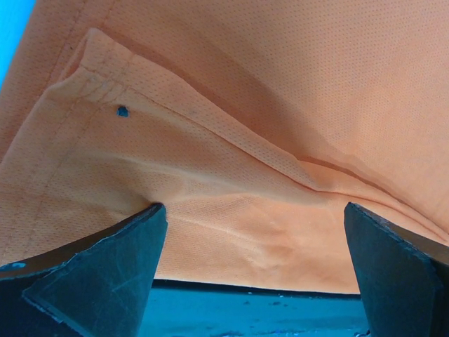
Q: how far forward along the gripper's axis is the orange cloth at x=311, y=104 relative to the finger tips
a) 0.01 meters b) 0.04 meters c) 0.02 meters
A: b
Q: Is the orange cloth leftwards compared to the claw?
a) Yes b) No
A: b
